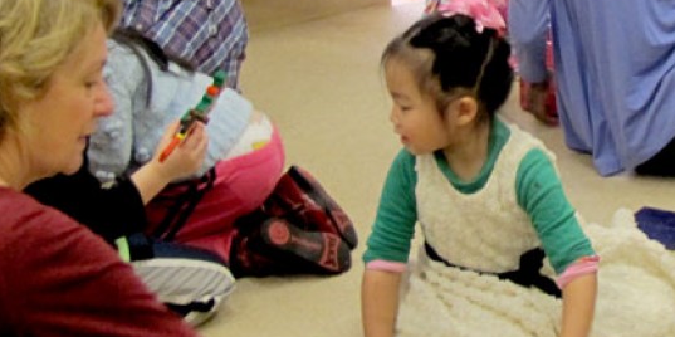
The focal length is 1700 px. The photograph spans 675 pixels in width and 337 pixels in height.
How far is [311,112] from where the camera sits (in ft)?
12.9

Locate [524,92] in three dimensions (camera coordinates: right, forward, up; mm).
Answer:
(423, 3833, 172)

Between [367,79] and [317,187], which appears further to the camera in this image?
[367,79]

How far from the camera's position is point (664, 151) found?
3.43 m

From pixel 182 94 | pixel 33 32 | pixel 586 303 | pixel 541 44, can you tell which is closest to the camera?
pixel 33 32

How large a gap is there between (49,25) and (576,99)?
1982 millimetres

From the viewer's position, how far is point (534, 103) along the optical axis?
3811 millimetres

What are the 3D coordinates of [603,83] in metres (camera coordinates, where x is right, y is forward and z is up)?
(0.55, 3.47, 0.17)

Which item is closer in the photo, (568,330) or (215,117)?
(568,330)

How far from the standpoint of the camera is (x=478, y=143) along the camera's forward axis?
2583 millimetres

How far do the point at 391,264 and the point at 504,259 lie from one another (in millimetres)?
178

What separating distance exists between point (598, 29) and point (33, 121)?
1899 millimetres

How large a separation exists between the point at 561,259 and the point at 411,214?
0.89 feet

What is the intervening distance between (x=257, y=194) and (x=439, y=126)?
692mm

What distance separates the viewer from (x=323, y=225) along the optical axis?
3.17 meters

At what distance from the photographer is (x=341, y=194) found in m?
3.47

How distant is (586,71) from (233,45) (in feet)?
2.48

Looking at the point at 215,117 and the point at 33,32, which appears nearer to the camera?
the point at 33,32

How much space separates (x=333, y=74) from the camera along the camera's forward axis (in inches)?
164

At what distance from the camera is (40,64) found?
1730 millimetres

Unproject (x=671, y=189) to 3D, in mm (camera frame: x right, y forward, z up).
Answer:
(680, 3428, -42)

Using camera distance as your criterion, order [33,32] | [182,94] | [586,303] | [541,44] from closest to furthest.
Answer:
1. [33,32]
2. [586,303]
3. [182,94]
4. [541,44]

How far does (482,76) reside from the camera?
8.29 ft
